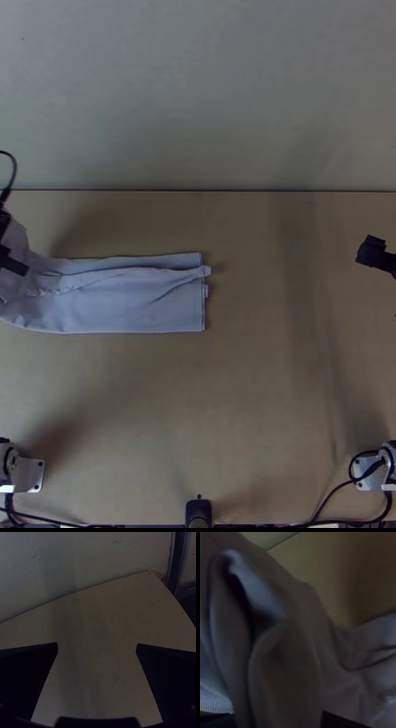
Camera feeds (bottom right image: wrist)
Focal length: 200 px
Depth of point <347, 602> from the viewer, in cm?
28.1
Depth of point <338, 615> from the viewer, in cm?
28.1
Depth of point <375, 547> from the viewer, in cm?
28.4
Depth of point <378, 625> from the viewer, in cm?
22.8
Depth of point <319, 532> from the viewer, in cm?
34.1
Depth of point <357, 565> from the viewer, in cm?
29.0
